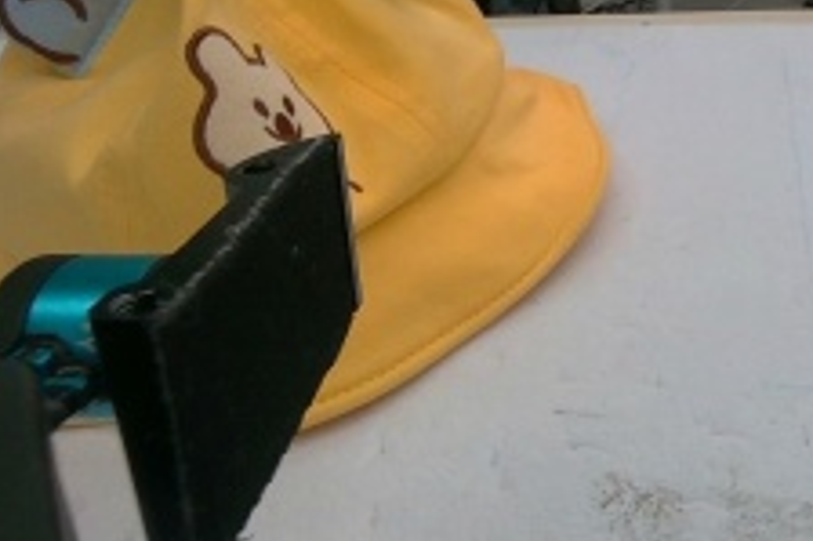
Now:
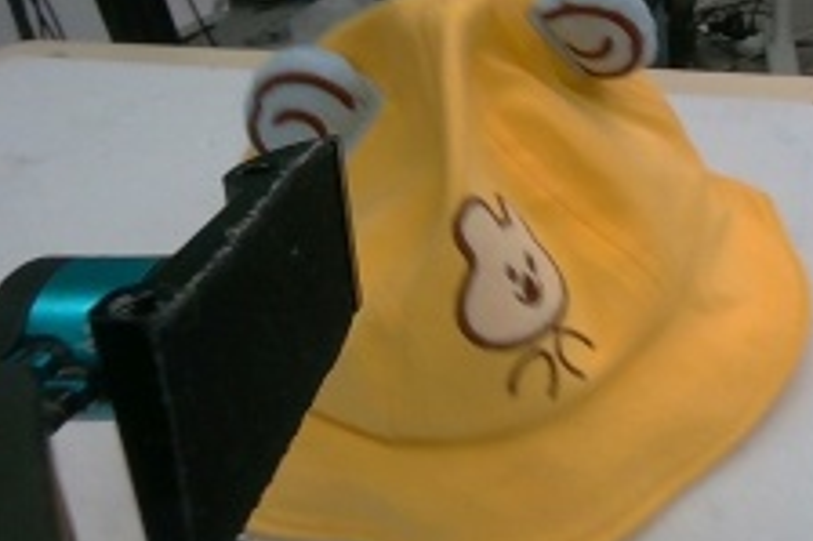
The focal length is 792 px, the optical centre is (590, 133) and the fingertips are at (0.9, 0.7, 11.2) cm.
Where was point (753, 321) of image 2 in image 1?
[546, 184]
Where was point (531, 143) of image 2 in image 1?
[301, 6]
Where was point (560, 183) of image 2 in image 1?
[332, 43]
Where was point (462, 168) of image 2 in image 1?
[201, 0]
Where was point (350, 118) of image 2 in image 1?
out of view
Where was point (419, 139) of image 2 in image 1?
out of view
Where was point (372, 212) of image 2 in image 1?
[125, 69]
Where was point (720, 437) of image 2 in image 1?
[506, 286]
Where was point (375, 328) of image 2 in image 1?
[110, 165]
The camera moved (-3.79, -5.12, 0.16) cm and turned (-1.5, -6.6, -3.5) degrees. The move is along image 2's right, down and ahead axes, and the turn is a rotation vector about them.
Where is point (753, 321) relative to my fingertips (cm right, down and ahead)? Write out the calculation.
Match in image 1: (546, 184)
Lens distortion: small
Without the rotation = (546, 184) rotated by (1.5, 6.6, 3.5) degrees = (635, 163)
Parallax in y = 163 - 321 = -158 px
Pixels from centre = 163 - 133 = 30 px
Depth = (focal length · move down - pixels from centre · move ahead) / parallax = (792 · (-5.12) - 30 · 0.16) / (-158) = (-4055.04 - 4.8) / (-158) = -4059.84 / (-158) = 25.7 cm
Right of the camera = (x - centre x) · depth / focal length = (753 - 590) · 25.7 / 792 = 5.3 cm
Down from the camera = (y - centre y) · depth / focal length = (321 - 133) · 25.7 / 792 = 6.1 cm
Offset = (right, down, depth) - fingertips = (5.3, 6.1, 25.7) - (0.9, 0.7, 11.2) = (4.4, 5.4, 14.5) cm
Between the fingers? no
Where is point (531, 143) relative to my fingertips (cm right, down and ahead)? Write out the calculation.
Match in image 1: (301, 6)
Lens distortion: small
Without the rotation = (301, 6) rotated by (1.5, 6.6, 3.5) degrees = (408, -25)
Parallax in y = -25 - 143 = -168 px
Pixels from centre = -25 - 133 = -158 px
Depth = (focal length · move down - pixels from centre · move ahead) / parallax = (792 · (-5.12) - (-158) · 0.16) / (-168) = (-4055.04 - (-25.28)) / (-168) = -4029.76 / (-168) = 24.0 cm
Right of the camera = (x - centre x) · depth / focal length = (531 - 590) · 24.0 / 792 = -1.8 cm
Down from the camera = (y - centre y) · depth / focal length = (143 - 133) · 24.0 / 792 = 0.3 cm
Offset = (right, down, depth) - fingertips = (-1.8, 0.3, 24.0) - (0.9, 0.7, 11.2) = (-2.7, -0.4, 12.8) cm
Between the fingers? no
